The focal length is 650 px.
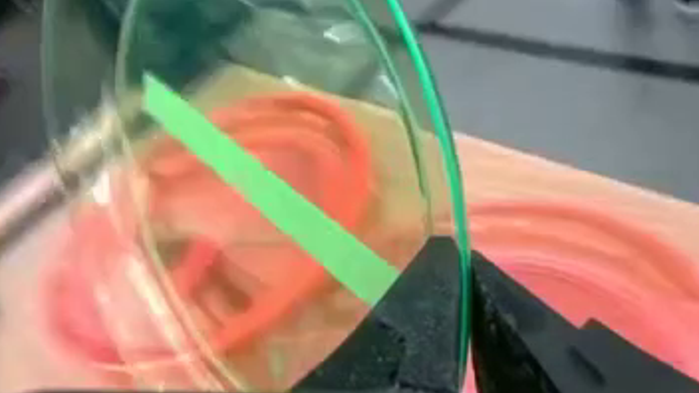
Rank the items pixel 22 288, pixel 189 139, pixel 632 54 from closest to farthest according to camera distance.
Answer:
pixel 189 139 < pixel 22 288 < pixel 632 54

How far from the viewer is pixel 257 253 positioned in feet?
0.562

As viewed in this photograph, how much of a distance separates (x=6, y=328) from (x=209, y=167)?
0.487m

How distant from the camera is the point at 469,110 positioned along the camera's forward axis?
1.877 metres

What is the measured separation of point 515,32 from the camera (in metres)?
2.028

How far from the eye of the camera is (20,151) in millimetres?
2749

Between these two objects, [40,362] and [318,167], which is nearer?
[318,167]

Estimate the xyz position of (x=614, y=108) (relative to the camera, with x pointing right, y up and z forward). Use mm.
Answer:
(703, 234, 1646)

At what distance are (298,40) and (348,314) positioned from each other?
6.6cm

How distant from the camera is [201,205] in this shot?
0.184 metres

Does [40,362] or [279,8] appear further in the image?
[40,362]

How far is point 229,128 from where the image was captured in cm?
17.4

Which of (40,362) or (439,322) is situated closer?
(439,322)

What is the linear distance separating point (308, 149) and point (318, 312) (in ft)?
0.130

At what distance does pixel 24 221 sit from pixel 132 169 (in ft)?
1.783

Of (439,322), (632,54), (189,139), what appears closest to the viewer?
(439,322)

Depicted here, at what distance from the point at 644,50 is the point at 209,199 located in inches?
71.79

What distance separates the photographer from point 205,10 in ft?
0.555

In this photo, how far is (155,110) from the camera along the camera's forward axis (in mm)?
190

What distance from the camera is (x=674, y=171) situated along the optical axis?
1443 mm

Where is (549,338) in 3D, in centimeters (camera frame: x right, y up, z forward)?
(2.2, -1.5, 7.0)

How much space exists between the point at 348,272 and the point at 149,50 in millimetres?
90

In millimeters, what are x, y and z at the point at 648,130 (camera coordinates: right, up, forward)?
(748, 166, 1551)
